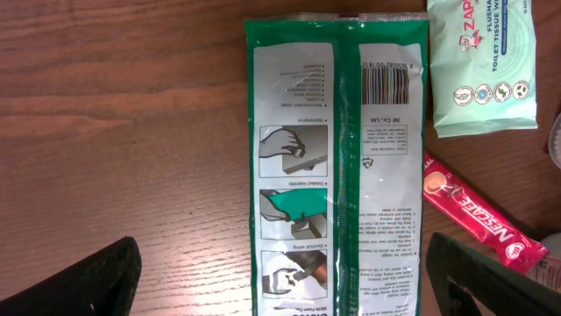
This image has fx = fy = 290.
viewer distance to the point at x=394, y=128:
21.3 centimetres
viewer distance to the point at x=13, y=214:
22.0 centimetres
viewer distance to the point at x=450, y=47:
21.0 centimetres
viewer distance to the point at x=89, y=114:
22.0 centimetres
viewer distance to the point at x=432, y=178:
22.4 centimetres
